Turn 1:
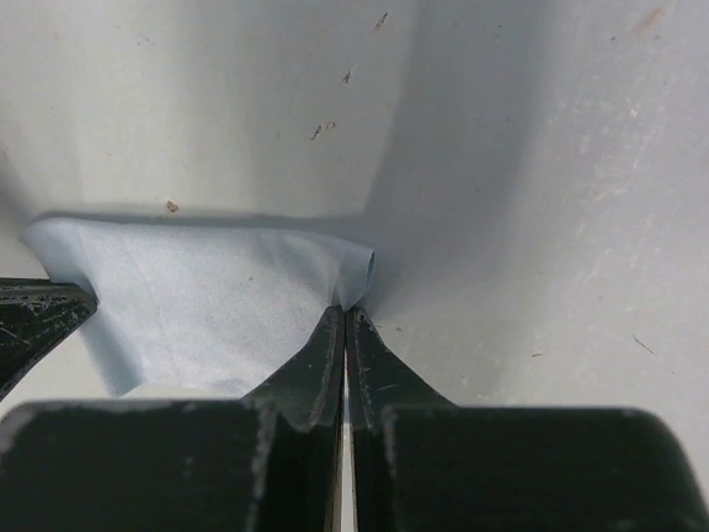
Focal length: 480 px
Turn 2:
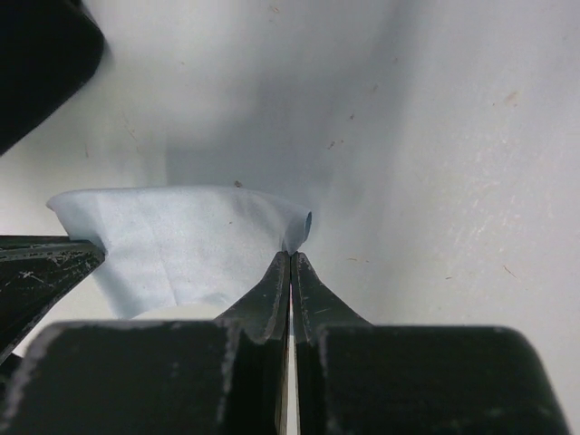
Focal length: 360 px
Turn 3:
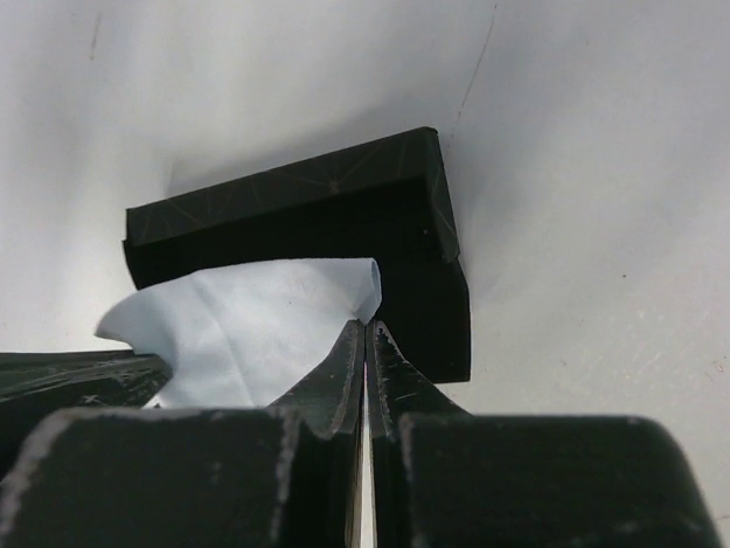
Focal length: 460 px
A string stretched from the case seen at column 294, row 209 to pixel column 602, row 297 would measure 133 millimetres.
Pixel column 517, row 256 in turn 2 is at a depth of 162 millimetres.
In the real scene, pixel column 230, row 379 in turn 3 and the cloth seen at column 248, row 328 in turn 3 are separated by 29 millimetres, point to point.
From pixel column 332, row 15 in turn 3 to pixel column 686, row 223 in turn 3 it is 167 millimetres.
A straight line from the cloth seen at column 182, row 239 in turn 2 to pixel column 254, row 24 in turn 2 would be 105 millimetres long.
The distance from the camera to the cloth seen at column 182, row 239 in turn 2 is 169 millimetres.
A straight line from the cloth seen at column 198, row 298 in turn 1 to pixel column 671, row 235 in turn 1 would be 141 millimetres long.
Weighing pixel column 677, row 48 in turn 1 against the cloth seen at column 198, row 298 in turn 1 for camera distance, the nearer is pixel column 677, row 48 in turn 1.
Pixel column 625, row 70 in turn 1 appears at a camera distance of 100 millimetres.
